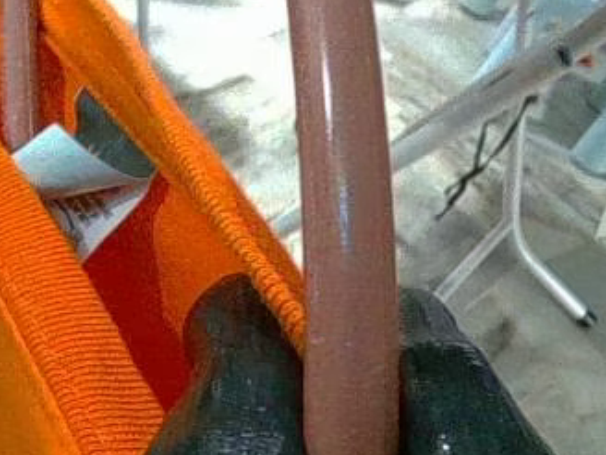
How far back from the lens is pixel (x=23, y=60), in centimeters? 12.5
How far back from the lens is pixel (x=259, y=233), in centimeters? 8.0
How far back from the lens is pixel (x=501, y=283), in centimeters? 124.9
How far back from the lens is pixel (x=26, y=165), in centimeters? 12.4
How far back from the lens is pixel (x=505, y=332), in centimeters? 117.1
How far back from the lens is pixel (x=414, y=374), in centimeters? 6.8
